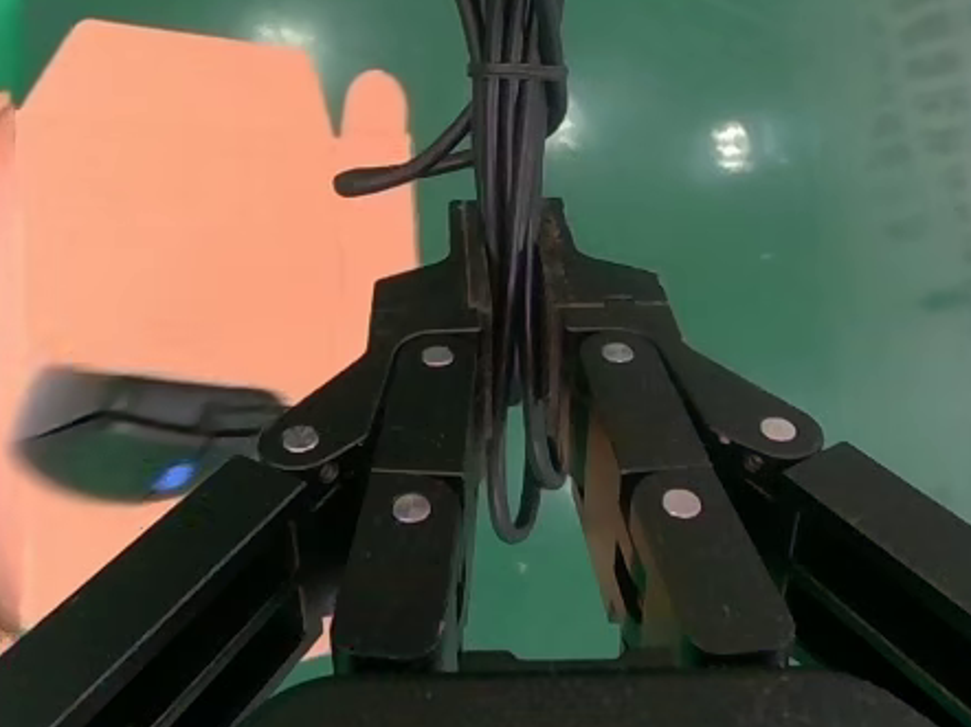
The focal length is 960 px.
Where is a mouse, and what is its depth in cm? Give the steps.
Location: (128, 438)
Edges: (140, 502), (155, 375)
Span in the image = √((155 − 140)² + (502 − 375)²) = 128 px
Physical span ≈ 5.7 cm
Depth = focal length × physical span / span in the image = 960 × 5.7 / 128 = 42.8 cm
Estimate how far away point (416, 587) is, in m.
0.081
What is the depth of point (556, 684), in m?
0.067
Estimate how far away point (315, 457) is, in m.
0.098
